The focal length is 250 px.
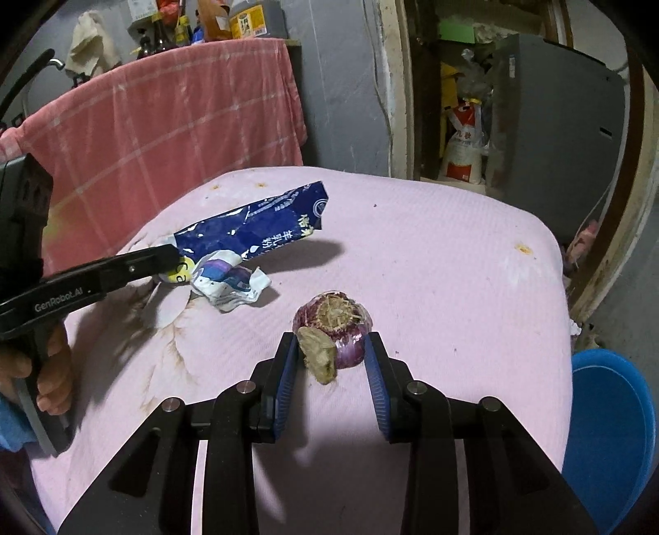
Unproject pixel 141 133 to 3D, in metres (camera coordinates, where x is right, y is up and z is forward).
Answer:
(-0.265, 0.201, 0.245)

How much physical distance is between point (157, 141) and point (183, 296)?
0.287 metres

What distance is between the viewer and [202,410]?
0.226ft

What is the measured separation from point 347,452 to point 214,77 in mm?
504

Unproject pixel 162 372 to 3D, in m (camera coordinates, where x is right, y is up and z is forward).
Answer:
(-0.092, -0.055, 0.113)

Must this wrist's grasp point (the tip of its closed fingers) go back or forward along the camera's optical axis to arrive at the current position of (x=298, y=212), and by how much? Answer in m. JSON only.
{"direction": "forward", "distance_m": 0.019}

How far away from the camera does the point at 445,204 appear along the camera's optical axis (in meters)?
0.207

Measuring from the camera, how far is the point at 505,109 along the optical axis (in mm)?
661

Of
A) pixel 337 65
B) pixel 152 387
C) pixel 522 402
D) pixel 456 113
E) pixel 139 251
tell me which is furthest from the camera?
pixel 456 113

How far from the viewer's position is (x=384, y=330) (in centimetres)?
12.8

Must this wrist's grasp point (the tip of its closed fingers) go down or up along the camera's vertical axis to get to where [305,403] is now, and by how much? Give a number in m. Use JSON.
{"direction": "down", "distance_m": 0.021}

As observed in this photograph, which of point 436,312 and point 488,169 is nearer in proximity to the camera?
point 436,312

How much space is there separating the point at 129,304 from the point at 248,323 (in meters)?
0.119

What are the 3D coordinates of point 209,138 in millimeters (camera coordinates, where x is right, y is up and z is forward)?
(-201, 234, 354)

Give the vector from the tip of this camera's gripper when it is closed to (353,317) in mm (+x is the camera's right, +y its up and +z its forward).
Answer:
(12, 15, -8)

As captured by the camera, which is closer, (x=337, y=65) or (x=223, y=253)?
(x=223, y=253)

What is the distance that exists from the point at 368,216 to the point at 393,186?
6.5cm

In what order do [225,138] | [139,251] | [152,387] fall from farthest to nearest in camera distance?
[225,138] > [139,251] > [152,387]

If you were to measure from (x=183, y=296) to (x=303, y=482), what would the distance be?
139 millimetres

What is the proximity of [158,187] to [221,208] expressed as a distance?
15.8 cm

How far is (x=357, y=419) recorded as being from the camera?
0.095 metres

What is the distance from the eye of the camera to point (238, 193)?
0.902 feet

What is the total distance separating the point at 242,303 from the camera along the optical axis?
0.493 ft

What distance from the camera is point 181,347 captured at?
0.125m

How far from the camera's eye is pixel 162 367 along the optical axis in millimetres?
115

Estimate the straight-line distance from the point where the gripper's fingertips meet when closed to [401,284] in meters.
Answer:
0.057

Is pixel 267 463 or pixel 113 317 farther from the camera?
pixel 113 317
